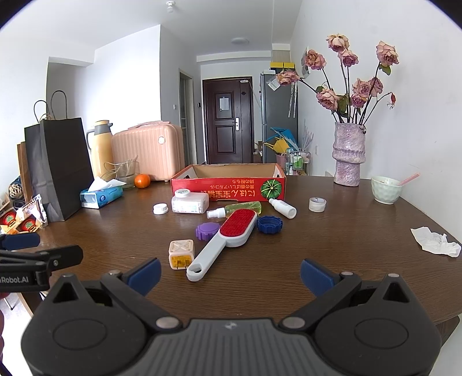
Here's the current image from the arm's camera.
Query: To bring the flower vase into the middle of the view after focusing on the white lid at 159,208, should I tell the operator to pan right or left?
Result: right
Query: Scanning the image like a line of Arabic text, which would you come to first, the flower vase or the cream plug cube at 180,250?
Result: the flower vase
Query: A robot ignoring depth compares the image sizes of the flower vase and the cream plug cube at 180,250. Would it underestimate or overestimate the true size of the flower vase relative to the cream plug cube at 180,250?
Result: underestimate
Query: Cutting the print down the middle and keeping only the left piece, would you still have most of the white lid?
Result: yes
